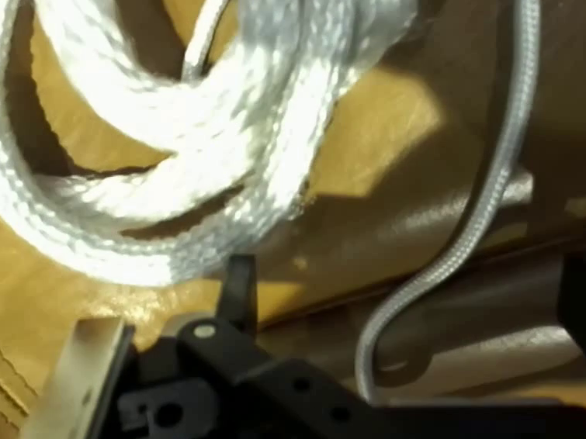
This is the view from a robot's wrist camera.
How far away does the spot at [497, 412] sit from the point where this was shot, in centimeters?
Somewhere near 9.2 cm.
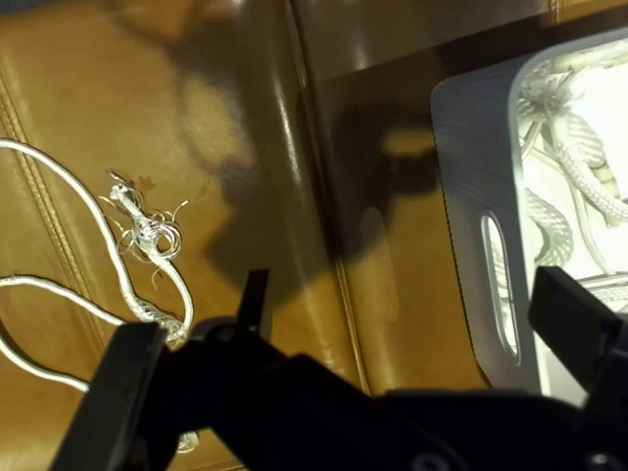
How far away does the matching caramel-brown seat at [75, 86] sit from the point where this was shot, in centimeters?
Somewhere near 35.7 cm.
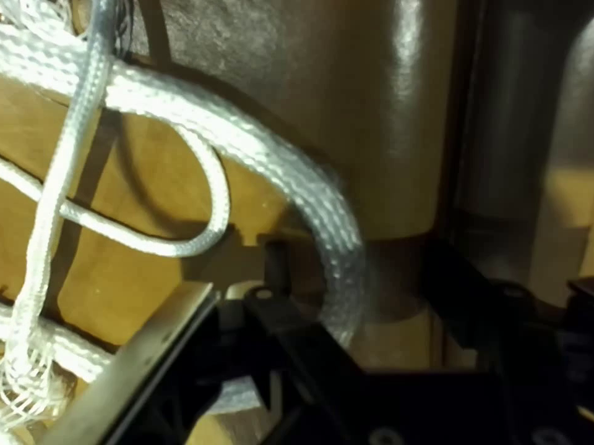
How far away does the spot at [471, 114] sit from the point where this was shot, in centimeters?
Somewhere near 14.8 cm.
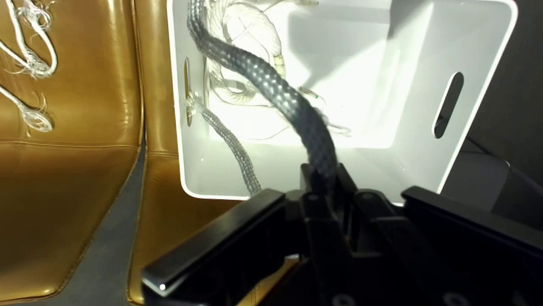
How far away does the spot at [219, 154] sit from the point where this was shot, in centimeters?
Somewhere near 55.3 cm.
